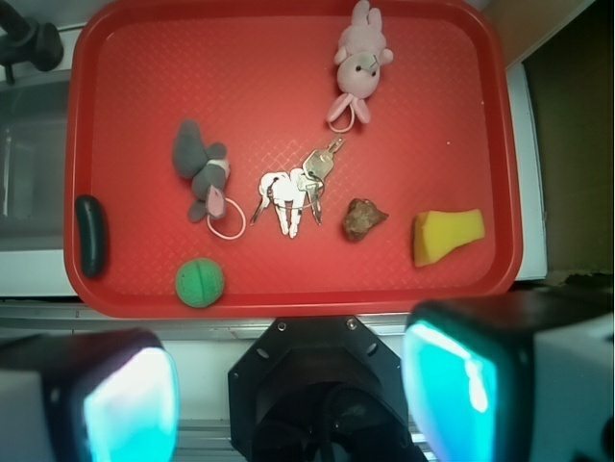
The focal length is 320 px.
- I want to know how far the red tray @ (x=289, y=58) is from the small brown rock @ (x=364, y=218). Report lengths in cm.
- My estimate is 17.1 cm.
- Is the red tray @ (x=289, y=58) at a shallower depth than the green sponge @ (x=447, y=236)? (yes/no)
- No
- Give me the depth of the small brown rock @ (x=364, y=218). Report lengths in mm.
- I'd estimate 258 mm.
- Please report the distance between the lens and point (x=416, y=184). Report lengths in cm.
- 29.2 cm from the camera.
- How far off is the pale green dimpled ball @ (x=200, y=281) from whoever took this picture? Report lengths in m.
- 0.257 m from the camera.
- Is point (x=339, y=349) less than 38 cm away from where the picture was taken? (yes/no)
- Yes
